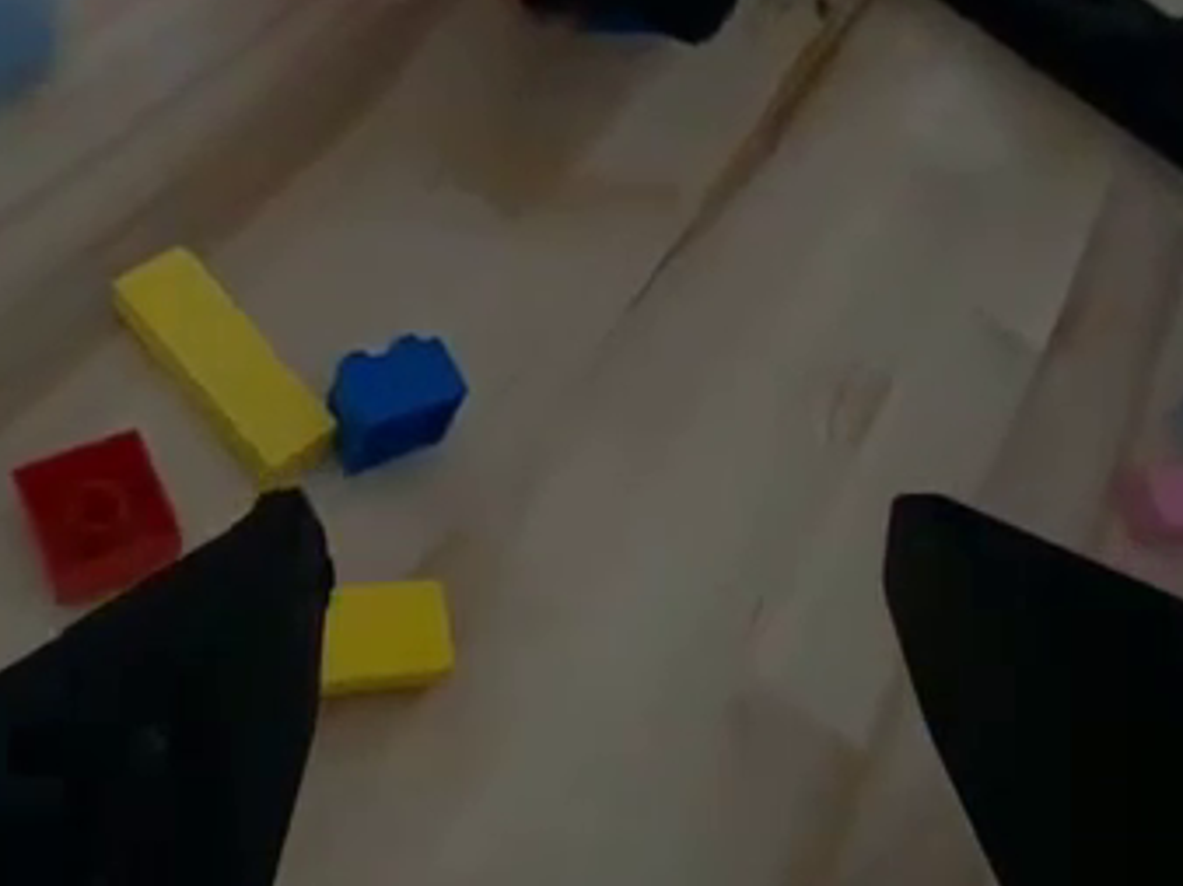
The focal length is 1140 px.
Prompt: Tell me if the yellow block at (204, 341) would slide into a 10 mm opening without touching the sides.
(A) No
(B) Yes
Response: A

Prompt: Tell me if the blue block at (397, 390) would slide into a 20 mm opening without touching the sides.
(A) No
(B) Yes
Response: A

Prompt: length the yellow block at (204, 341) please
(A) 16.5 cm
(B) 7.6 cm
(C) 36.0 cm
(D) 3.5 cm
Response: B

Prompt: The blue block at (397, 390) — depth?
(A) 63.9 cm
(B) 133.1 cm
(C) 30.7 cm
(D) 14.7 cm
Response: C

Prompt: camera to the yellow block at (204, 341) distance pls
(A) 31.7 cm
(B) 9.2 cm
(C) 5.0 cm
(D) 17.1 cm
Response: A

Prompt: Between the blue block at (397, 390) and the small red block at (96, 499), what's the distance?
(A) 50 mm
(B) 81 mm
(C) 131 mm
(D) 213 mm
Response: B

